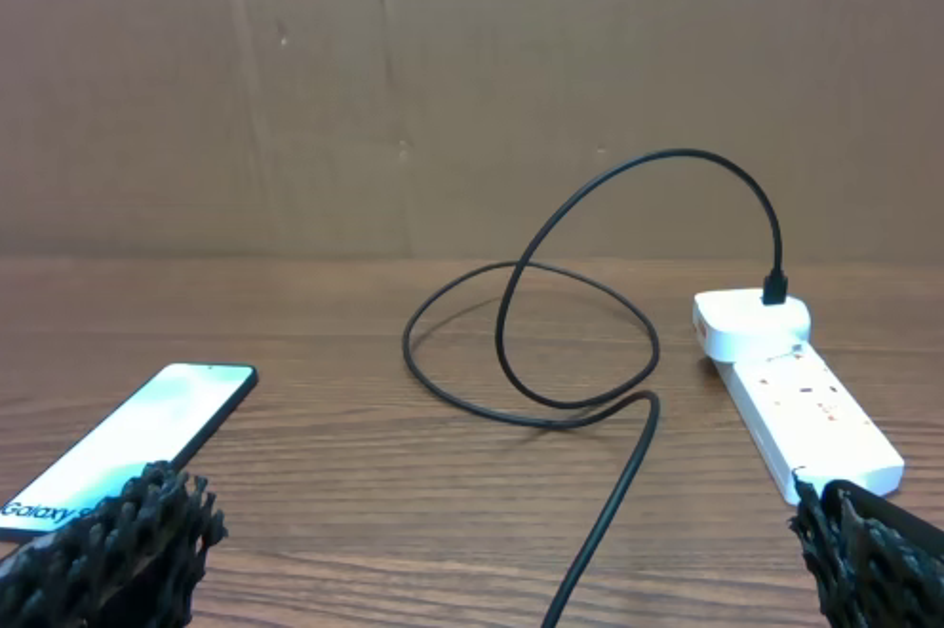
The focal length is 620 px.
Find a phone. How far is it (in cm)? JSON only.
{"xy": [164, 421], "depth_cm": 39.6}
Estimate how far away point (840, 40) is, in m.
0.52
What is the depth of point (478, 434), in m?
0.39
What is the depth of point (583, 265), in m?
0.61
